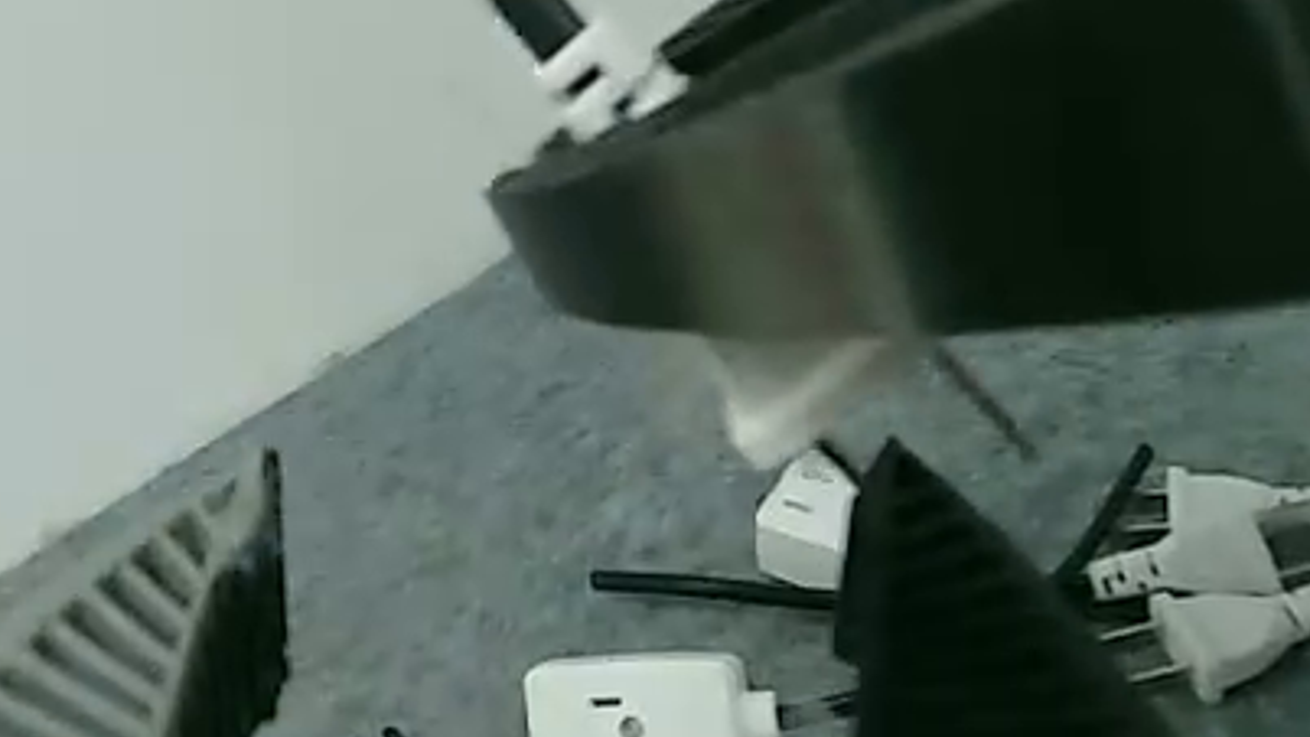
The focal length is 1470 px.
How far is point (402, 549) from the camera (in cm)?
45.3
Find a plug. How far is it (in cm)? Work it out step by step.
Location: (672, 722)
Edge pixels: (530, 731), (777, 719)
Apparent span = √((777 - 530)² + (731 - 719)²) = 247 px
Actual span ≈ 5.6 cm
Depth = focal length × actual span / apparent span = 1470 × 5.6 / 247 = 33.3 cm
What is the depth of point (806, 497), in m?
0.376
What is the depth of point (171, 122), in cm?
51.9
